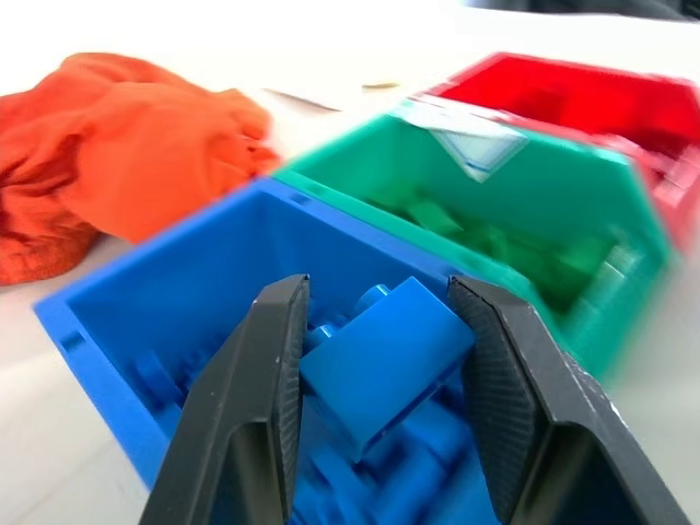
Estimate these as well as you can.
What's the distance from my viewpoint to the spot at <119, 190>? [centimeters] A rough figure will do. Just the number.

28

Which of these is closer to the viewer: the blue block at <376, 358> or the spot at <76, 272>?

blue block at <376, 358>

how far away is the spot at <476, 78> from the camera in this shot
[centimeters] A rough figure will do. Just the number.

32

